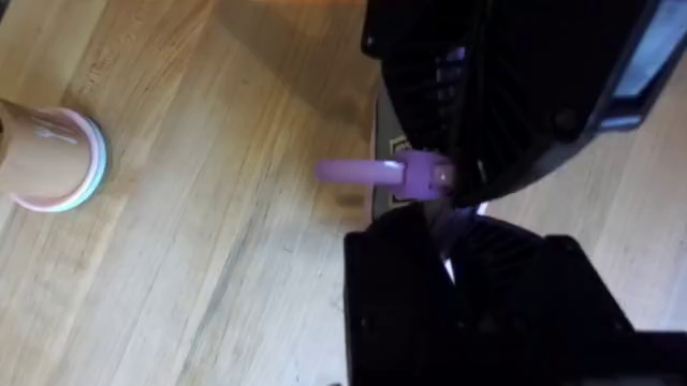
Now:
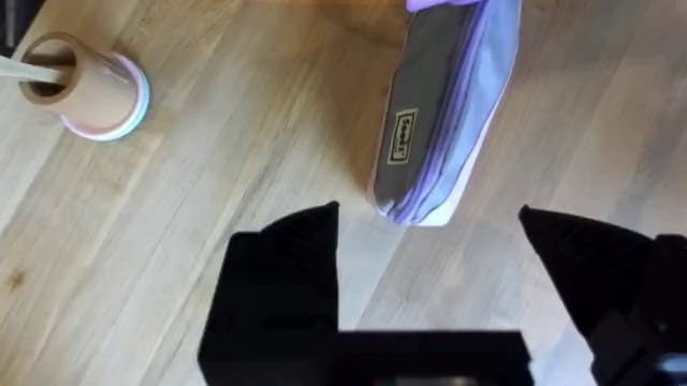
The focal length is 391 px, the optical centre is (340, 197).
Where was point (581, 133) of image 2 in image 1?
[629, 142]
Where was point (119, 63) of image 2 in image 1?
[67, 120]
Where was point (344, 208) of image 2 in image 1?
hidden
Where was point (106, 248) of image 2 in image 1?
[75, 337]
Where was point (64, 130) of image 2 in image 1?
[14, 206]
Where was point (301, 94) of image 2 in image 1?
[282, 132]
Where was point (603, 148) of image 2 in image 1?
[660, 158]
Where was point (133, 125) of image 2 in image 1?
[91, 190]
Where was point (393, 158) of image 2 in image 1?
moved
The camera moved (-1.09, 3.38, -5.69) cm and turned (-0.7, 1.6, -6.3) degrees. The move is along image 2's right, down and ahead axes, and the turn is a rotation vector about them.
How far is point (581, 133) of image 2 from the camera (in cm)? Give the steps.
In image 1: (629, 142)
Lens distortion: small
Without the rotation = (629, 142) rotated by (0.7, -1.6, 6.3) degrees = (617, 169)
Disparity in x = 617 - 581 = 36 px
Pixels from centre = 617 - 340 = 277 px
Depth = (focal length * move right - pixels from centre * move ahead) / disparity = (391 * (-1.09) - 277 * (-5.69)) / 36 = (-426.19 - (-1576.13)) / 36 = 1149.94 / 36 = 31.9 cm
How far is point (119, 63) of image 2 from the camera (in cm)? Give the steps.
In image 1: (67, 120)
Lens distortion: small
Without the rotation = (67, 120) rotated by (0.7, -1.6, 6.3) degrees = (60, 83)
Disparity in x = 60 - 119 = -59 px
Pixels from centre = 60 - 340 = -280 px
Depth = (focal length * move right - pixels from centre * move ahead) / disparity = (391 * (-1.09) - (-280) * (-5.69)) / (-59) = (-426.19 - 1593.2) / (-59) = -2019.39 / (-59) = 34.2 cm
